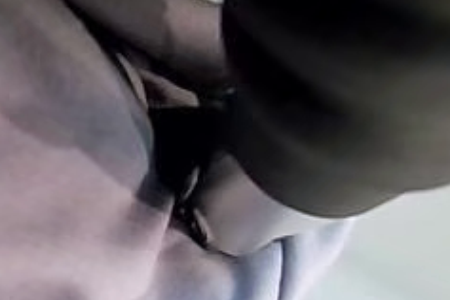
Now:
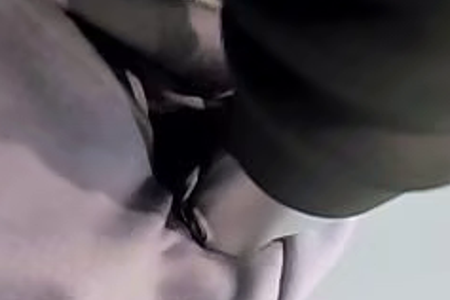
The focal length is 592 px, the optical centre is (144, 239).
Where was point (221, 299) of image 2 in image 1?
moved
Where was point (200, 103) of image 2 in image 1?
moved
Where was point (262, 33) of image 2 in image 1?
on the gripper
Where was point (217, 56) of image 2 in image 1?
moved
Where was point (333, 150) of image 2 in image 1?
on the gripper
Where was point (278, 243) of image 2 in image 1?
on the gripper
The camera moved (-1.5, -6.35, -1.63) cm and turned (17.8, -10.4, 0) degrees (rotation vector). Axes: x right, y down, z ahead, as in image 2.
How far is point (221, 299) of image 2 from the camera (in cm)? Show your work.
Match in image 1: it moved, so can't triangulate
Depth by eye ≈ 10.3 cm
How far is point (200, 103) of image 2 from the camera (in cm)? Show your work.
Match in image 1: it moved, so can't triangulate
Depth by eye ≈ 10.2 cm
